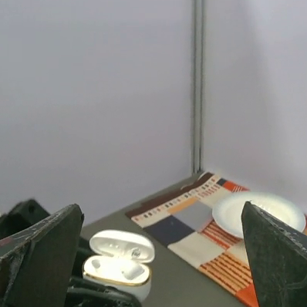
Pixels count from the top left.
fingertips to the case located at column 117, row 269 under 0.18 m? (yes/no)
yes
